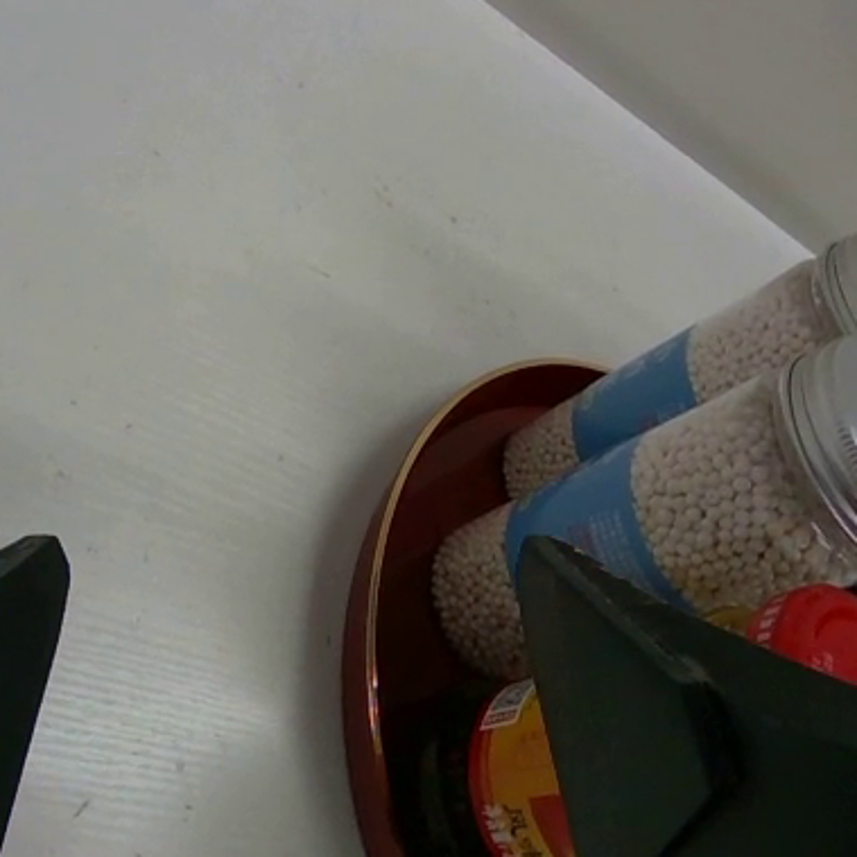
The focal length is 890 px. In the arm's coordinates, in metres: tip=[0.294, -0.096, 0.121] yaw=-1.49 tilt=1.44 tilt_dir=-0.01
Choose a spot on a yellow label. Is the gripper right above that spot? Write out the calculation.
Yellow label: at (509, 763)
Where the gripper would land: (60, 700)
Error right in the picture ≈ 0.098 m
Error up in the picture ≈ -0.015 m
Picture right, in the arm's axes = (cos(yaw), sin(yaw)) = (cos(-1.49), sin(-1.49)) = (0.081, -0.997)
Picture up, in the arm's axes = (-sin(yaw), cos(yaw)) = (0.997, 0.081)
Move = error right × picture right + error up × picture up = 0.098 × (0.081, -0.997) + (-0.015) × (0.997, 0.081) = (-0.007, -0.099) m
New position = tip + move = (0.294, -0.096) + (-0.007, -0.099) = (0.287, -0.195) m
Length of the move = √((-0.007)² + (-0.099)²) = 0.099 m
Lined up (within 0.02 m)? 0.099 ≥ 0.02, so no
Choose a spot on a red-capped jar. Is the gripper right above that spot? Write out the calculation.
Red-capped jar: at (821, 627)
Where the gripper would land: (60, 700)
Error right in the picture ≈ 0.109 m
Error up in the picture ≈ -0.001 m
Picture right, in the arm's axes = (cos(yaw), sin(yaw)) = (cos(-1.49), sin(-1.49)) = (0.081, -0.997)
Picture up, in the arm's axes = (-sin(yaw), cos(yaw)) = (0.997, 0.081)
Move = error right × picture right + error up × picture up = 0.109 × (0.081, -0.997) + (-0.001) × (0.997, 0.081) = (0.008, -0.109) m
New position = tip + move = (0.294, -0.096) + (0.008, -0.109) = (0.302, -0.205) m
Length of the move = √(0.008² + (-0.109)²) = 0.109 m
Lined up (within 0.02 m)? 0.109 ≥ 0.02, so no
